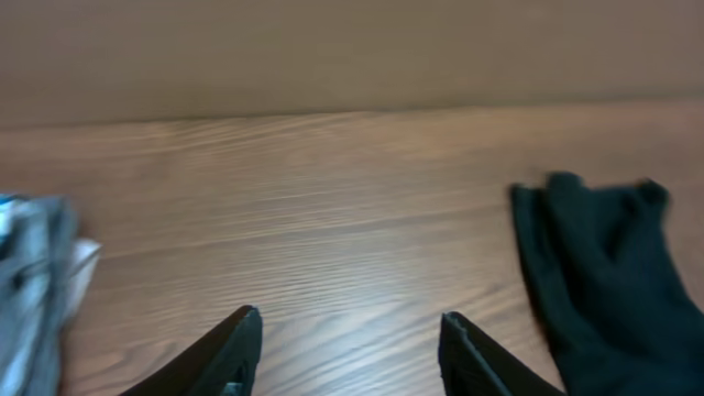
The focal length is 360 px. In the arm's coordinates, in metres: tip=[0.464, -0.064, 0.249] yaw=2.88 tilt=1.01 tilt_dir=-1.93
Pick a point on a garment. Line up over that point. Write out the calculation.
Garment: pixel (622, 318)
Spot straight below the gripper: (305, 386)
Error right in the picture ~ 0.322 m
Error up in the picture ~ 0.066 m
Picture right, in the arm's axes = (cos(yaw), sin(yaw)) = (cos(2.88), sin(2.88)) = (-0.966, 0.259)
Picture up, in the arm's axes = (-sin(yaw), cos(yaw)) = (-0.259, -0.966)
Move = error right * picture right + error up * picture up = 0.322 * (-0.966, 0.259) + 0.066 * (-0.259, -0.966) = (-0.328, 0.020) m
Target = tip + move = (0.464, -0.064) + (-0.328, 0.020) = (0.136, -0.044) m
Length of the move = sqrt((-0.328)**2 + 0.020**2) = 0.329 m
Already lined up (within 0.02 m)? 0.329 >= 0.02, so no
